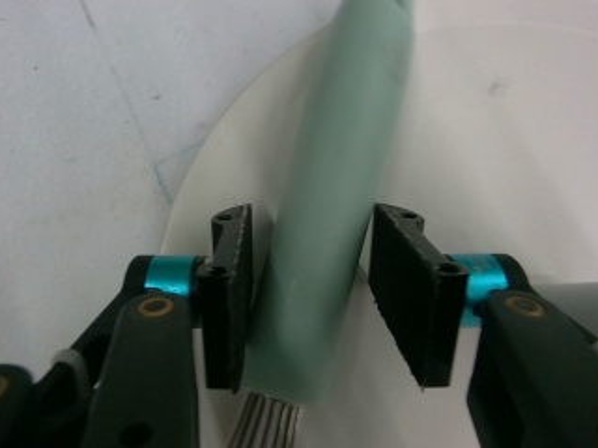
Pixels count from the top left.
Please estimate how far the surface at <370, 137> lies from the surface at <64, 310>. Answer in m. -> That's roughly 0.100 meters.
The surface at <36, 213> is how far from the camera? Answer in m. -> About 0.119 meters.
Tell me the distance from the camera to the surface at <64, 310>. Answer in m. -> I'd estimate 0.114 meters.
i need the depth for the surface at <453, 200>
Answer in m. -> 0.117 meters or so.
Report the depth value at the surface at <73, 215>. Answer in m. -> The camera is 0.120 meters from the surface at <73, 215>.
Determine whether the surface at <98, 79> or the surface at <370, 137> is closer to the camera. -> The surface at <370, 137>, I think.
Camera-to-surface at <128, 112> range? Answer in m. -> About 0.127 meters from the camera.
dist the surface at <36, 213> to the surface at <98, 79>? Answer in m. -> Straight line: 0.048 meters.
